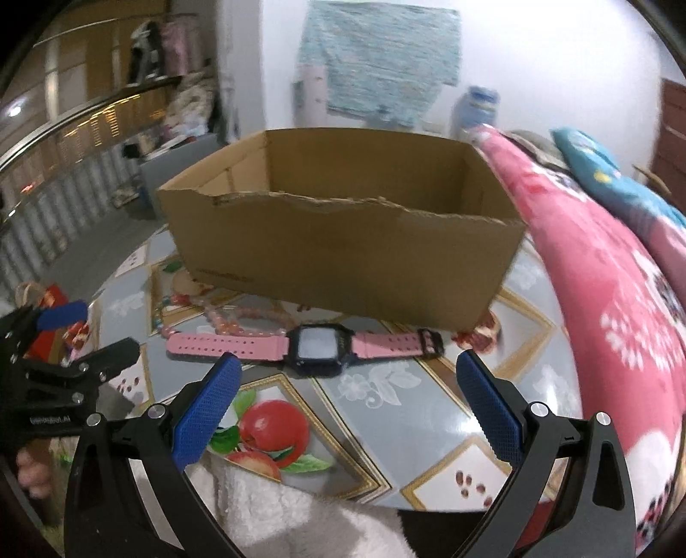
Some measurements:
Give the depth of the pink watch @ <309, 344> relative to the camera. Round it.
19 cm
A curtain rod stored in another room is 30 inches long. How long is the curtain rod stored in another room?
30 inches
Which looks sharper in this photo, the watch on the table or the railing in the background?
The watch on the table looks sharper.
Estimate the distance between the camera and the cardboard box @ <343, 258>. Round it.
19 cm
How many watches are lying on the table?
There is one watch on the table.
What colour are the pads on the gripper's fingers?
Dark blue
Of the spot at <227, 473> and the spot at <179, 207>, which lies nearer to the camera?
The spot at <227, 473>
